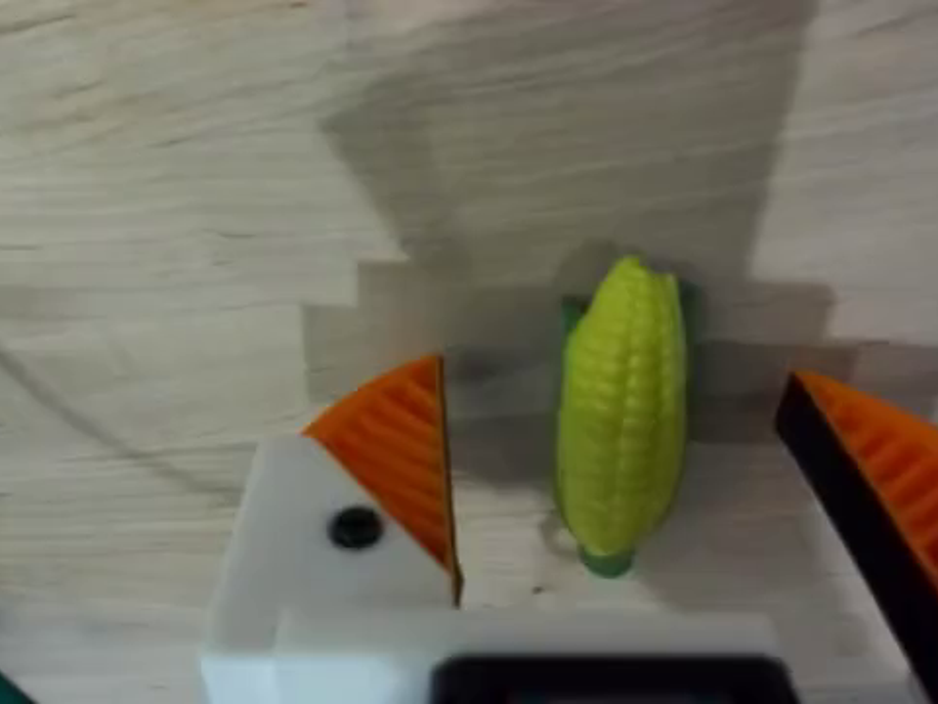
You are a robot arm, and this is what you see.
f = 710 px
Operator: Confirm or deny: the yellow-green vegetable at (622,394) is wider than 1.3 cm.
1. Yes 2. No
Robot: 1
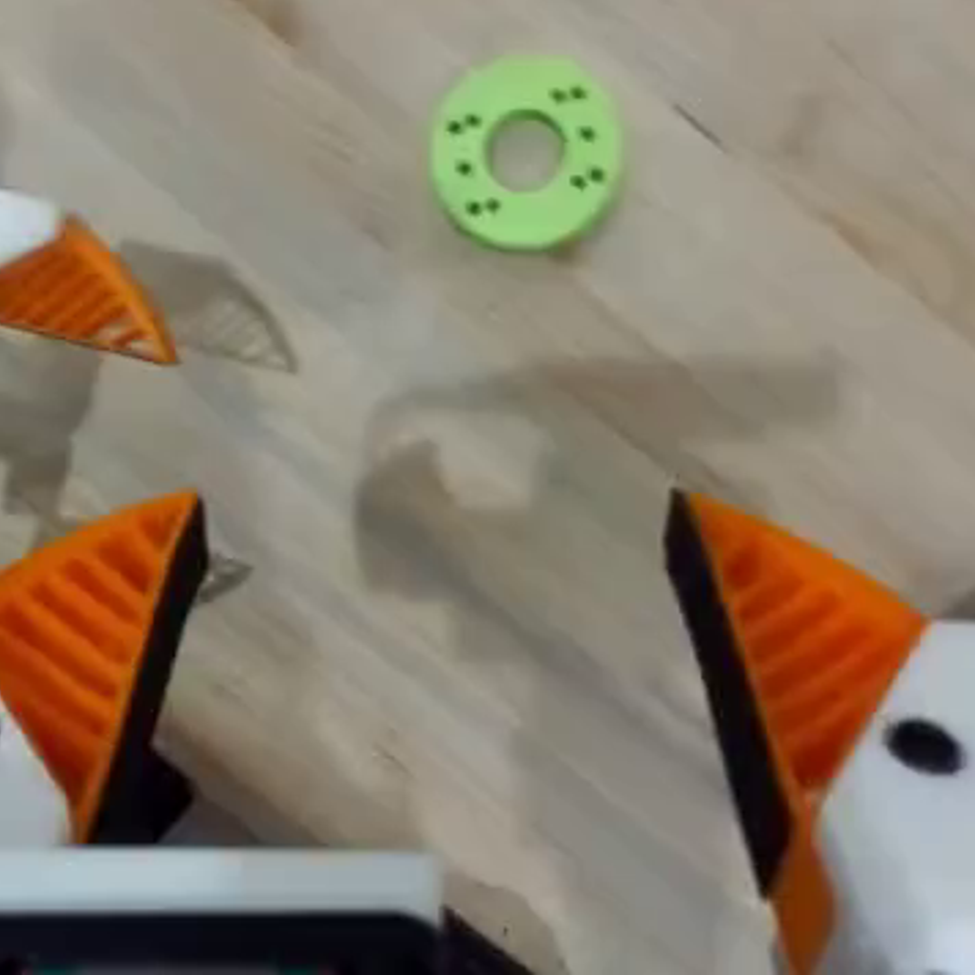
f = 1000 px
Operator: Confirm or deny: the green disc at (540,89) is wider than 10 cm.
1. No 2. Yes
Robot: 1
